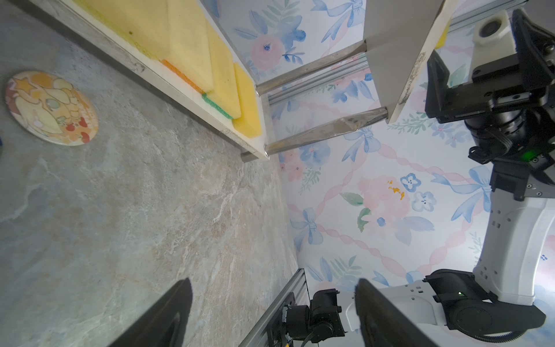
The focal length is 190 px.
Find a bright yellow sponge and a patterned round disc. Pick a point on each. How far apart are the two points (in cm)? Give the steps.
Bright yellow sponge: pixel (222, 94), depth ≈ 27.5 cm
Patterned round disc: pixel (49, 106), depth ≈ 15.8 cm
Gap in the image plane ≈ 12.4 cm
Depth gap = 27.5 - 15.8 = 11.7 cm
Distance = √(gap in the image plane² + depth gap²) = √(12.4² + 11.7²) = 17.0 cm
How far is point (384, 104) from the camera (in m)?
0.40
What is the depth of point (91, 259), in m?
0.17
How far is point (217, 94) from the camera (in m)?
0.27
